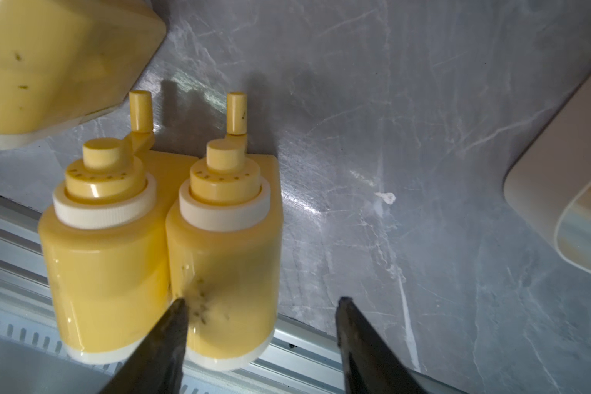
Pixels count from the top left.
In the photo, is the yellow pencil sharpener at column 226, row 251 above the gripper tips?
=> Yes
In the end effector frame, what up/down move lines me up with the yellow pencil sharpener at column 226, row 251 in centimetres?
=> Up by 2.5 centimetres
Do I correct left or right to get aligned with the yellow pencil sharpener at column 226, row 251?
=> Left
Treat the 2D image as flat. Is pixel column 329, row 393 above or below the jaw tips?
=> Below
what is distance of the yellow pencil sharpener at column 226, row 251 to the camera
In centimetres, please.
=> 8.6 centimetres
